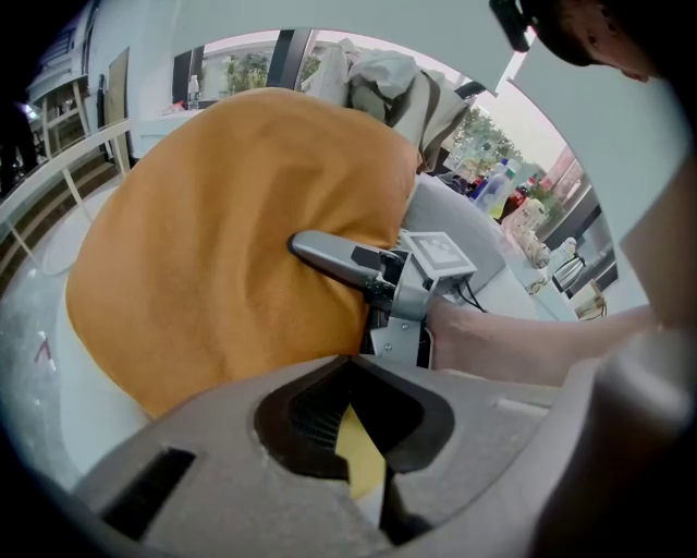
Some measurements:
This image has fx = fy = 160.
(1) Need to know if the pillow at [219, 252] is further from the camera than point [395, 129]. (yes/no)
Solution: no
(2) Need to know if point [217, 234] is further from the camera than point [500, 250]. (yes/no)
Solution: no
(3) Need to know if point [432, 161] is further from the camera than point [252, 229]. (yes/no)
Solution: yes
